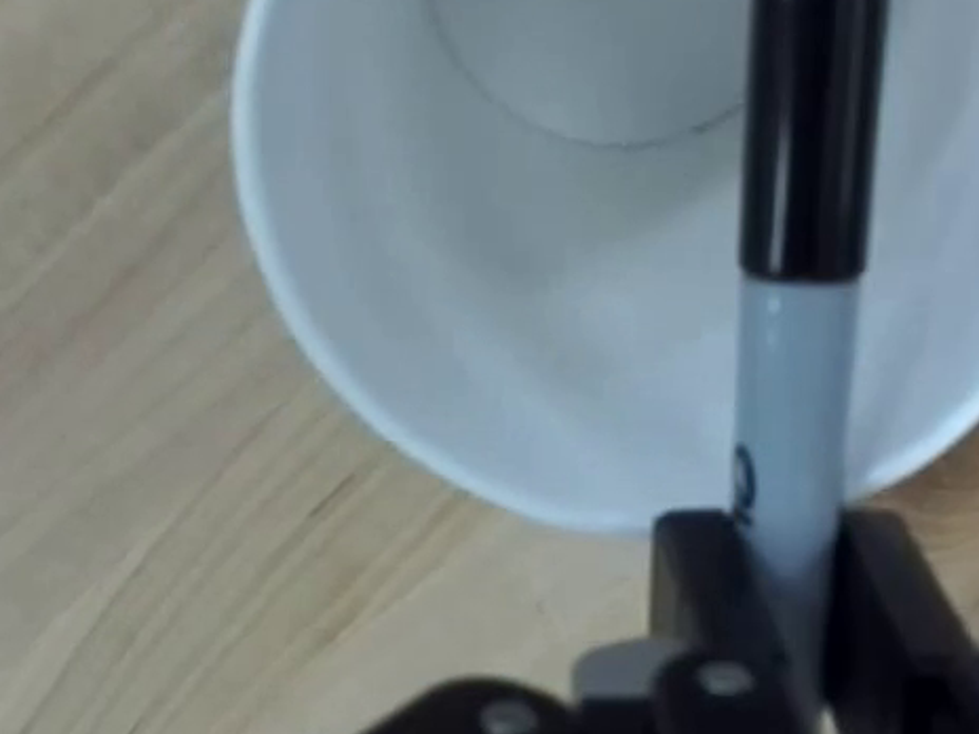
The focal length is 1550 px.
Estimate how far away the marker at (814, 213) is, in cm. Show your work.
True size ≈ 1.2 cm
Endpoints: (743, 208), (868, 217)
Size in pixels = √((868 - 743)² + (217 - 208)²) = 125 px
Distance = focal length · true size / size in pixels = 1550 · 1.2 / 125 = 14.9 cm
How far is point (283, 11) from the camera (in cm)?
15.9
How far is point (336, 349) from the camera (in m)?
0.169
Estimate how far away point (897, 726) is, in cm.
13.9
